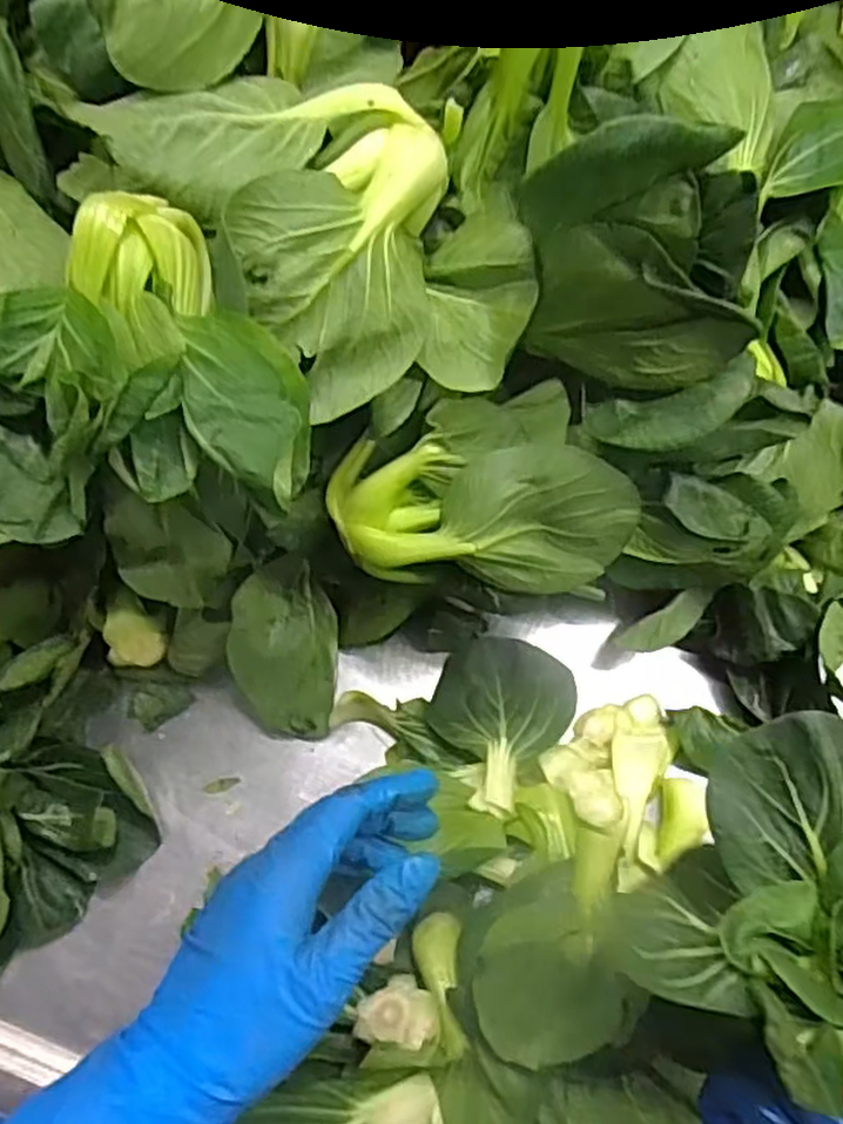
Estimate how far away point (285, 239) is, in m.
0.304
